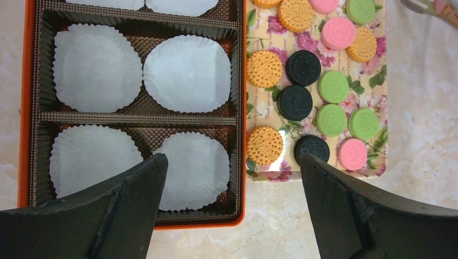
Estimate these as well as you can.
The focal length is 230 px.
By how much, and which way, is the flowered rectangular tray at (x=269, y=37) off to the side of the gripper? Measured sideways from the fingers, the position of the flowered rectangular tray at (x=269, y=37) is 0.05 m to the right.
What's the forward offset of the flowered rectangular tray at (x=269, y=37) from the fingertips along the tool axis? Along the gripper's pointing direction, the flowered rectangular tray at (x=269, y=37) lies ahead of the fingertips by 0.21 m.
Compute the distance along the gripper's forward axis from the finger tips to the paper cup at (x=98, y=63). Along the tool axis, the paper cup at (x=98, y=63) sits beyond the tool tip by 0.15 m.
